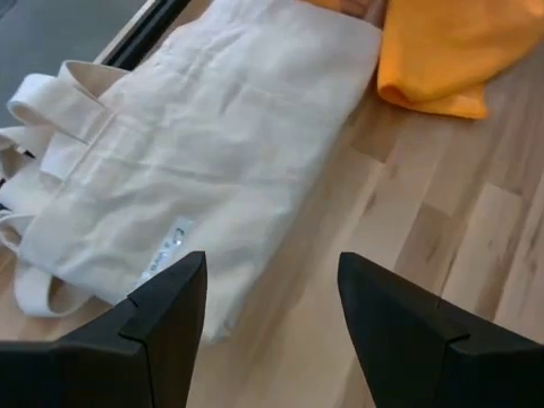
**Camera distance of the white bag seen at (219,147) (centimetres)? Answer in a sentence.**
The z-distance from the camera to the white bag seen at (219,147) is 30.7 centimeters.

**So which is further, pixel (229,179) or pixel (120,328)? Answer in a sentence.**
Of pixel (229,179) and pixel (120,328), the more distant from the viewpoint is pixel (229,179).

**Pixel (102,197) vs pixel (394,299), which is nearer the lens? Answer in a sentence.**
Looking at pixel (102,197) and pixel (394,299), the camera sits closer to pixel (394,299).

**Estimate depth: pixel (117,236). Answer in centimetres. Answer in a sentence.**
Pixel (117,236) sits 26.4 centimeters from the camera.

